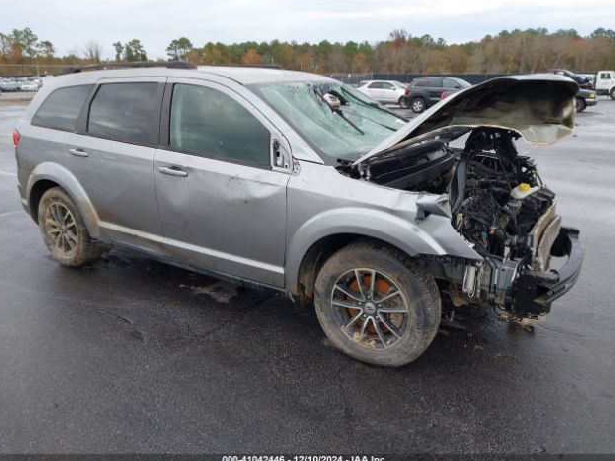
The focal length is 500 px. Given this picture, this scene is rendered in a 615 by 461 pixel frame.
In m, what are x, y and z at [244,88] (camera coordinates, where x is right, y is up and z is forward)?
(-0.45, 1.02, 3.60)

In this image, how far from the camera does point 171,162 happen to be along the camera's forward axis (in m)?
3.80

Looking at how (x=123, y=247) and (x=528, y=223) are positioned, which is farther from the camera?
(x=123, y=247)

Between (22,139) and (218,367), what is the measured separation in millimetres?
3240

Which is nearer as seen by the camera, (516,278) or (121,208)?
(516,278)

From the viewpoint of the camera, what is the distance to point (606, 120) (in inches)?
831

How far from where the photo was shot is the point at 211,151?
369 centimetres

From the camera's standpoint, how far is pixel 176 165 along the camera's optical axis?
12.3ft

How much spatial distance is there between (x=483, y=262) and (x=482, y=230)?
0.36 m

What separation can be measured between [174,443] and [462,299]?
191cm

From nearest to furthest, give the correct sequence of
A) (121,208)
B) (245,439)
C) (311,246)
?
(245,439), (311,246), (121,208)

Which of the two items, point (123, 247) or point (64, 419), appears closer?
point (64, 419)

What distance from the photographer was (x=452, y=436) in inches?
106

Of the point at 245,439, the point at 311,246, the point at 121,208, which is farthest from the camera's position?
the point at 121,208

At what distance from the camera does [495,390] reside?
3.07m

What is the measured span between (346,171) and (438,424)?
1.61 metres

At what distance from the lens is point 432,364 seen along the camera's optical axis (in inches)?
132

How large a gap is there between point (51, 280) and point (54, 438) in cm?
240

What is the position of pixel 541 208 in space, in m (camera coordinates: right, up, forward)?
(1.70, 0.16, 3.61)

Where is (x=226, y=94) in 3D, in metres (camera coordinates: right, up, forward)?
(-0.60, 0.99, 3.65)

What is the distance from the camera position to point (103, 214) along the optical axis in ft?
14.6

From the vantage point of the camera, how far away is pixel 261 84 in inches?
148

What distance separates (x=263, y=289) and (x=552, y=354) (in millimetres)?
2075
